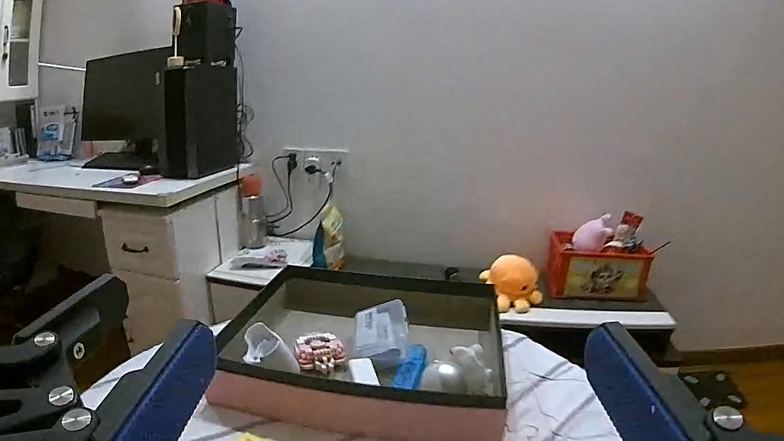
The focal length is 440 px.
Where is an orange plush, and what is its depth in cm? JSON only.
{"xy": [512, 276], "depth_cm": 124.8}
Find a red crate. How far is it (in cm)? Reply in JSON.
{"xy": [604, 276], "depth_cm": 127.9}
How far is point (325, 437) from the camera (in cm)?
34.8
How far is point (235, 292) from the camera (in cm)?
130.8
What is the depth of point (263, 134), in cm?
159.7
